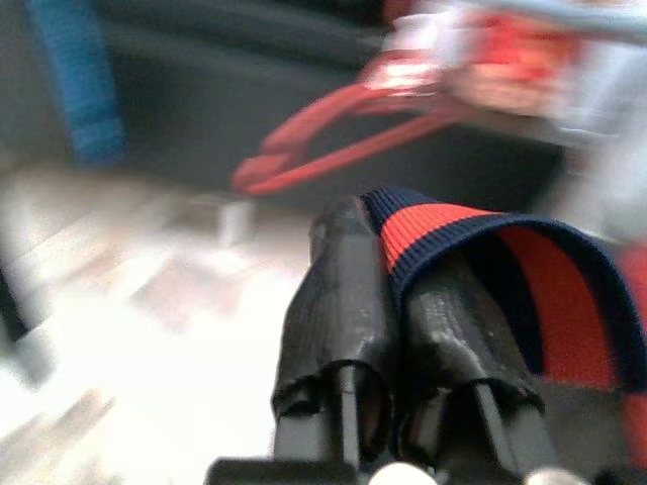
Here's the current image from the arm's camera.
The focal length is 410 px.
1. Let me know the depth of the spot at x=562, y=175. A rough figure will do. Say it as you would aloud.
Thirty-six inches.
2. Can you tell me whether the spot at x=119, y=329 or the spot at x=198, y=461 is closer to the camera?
The spot at x=198, y=461.
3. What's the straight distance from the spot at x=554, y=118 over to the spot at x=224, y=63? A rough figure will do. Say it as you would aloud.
Thirty inches.
